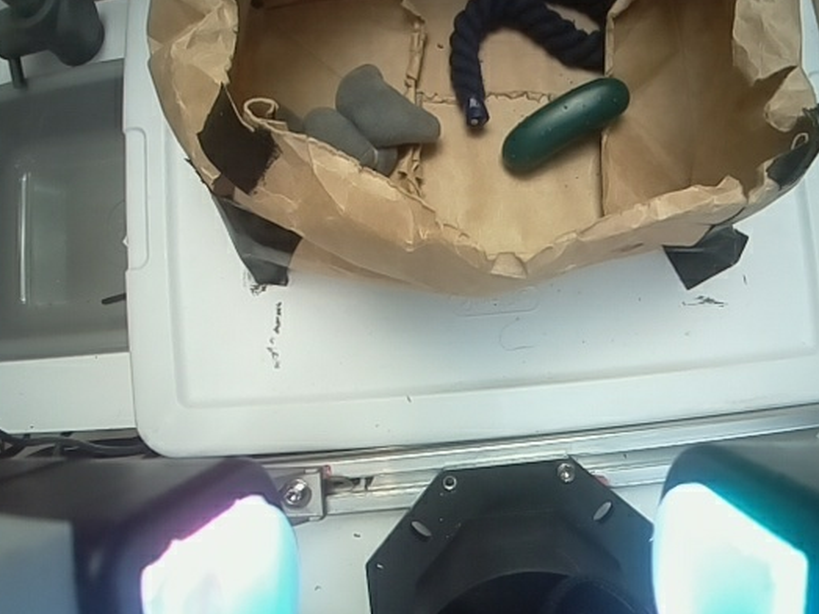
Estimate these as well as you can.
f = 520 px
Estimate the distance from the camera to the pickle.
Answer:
0.264 m
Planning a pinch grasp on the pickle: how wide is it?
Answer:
0.027 m
